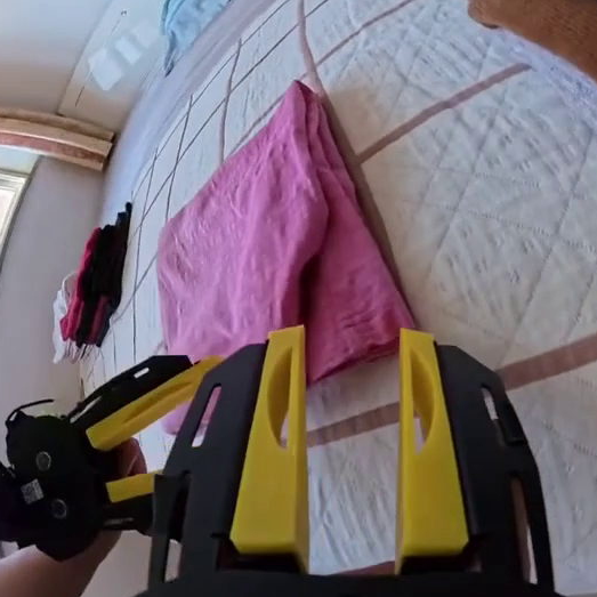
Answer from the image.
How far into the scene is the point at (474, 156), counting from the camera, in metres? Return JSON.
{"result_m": 0.170}
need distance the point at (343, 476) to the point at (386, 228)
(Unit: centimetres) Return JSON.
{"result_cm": 16.8}
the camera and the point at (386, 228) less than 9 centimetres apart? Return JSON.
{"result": false}
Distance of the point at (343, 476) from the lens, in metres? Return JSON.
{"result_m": 0.189}
